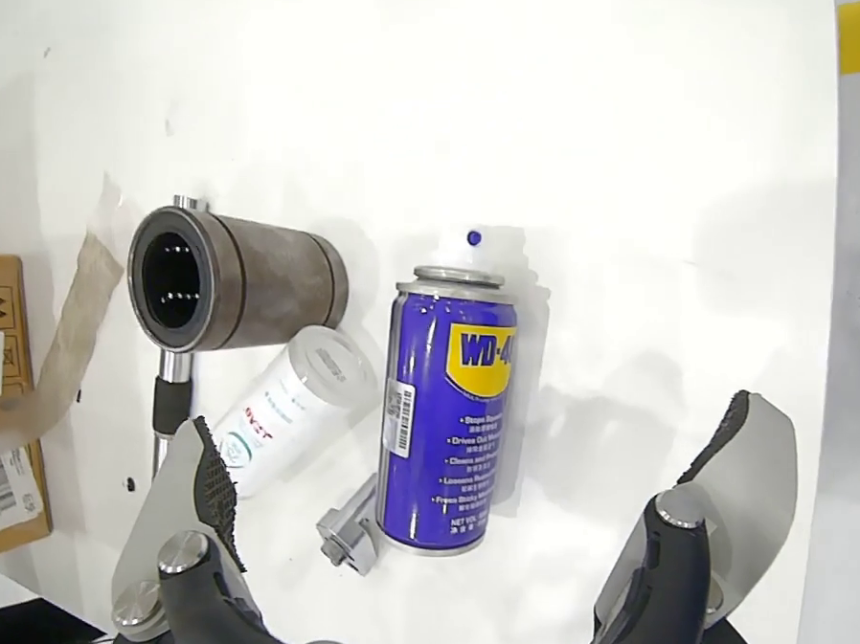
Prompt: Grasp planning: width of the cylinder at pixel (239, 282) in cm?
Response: 4.8

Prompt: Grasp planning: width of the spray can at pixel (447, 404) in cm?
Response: 4.2

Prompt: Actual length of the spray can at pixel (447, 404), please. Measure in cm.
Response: 10.1

